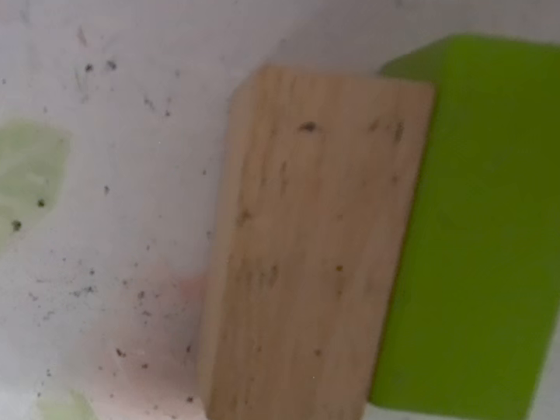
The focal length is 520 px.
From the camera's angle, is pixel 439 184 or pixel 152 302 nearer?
pixel 439 184

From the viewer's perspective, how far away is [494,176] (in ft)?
0.330

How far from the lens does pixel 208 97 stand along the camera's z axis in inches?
4.65

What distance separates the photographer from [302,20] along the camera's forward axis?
0.398ft

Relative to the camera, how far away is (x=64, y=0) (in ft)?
0.359

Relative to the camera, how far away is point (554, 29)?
0.134 m

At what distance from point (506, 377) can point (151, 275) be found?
0.071 meters

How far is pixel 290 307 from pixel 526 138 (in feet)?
0.146

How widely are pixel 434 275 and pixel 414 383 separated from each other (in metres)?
0.019

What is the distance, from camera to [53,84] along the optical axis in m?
0.110

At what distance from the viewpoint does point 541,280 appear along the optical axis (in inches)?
4.10

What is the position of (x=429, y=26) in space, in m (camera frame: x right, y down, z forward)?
(0.028, -0.034, 0.128)

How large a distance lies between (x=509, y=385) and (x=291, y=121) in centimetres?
5.9

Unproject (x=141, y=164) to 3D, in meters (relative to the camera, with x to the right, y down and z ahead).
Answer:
(-0.031, -0.009, 0.116)

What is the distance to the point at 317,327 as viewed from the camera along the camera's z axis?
0.096 m

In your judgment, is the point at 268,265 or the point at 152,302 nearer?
the point at 268,265

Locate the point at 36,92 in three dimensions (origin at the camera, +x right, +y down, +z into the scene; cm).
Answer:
(-5.3, -2.4, 10.9)

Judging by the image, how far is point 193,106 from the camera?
11.8cm

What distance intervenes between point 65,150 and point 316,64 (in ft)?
0.186

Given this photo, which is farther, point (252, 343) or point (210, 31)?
point (210, 31)
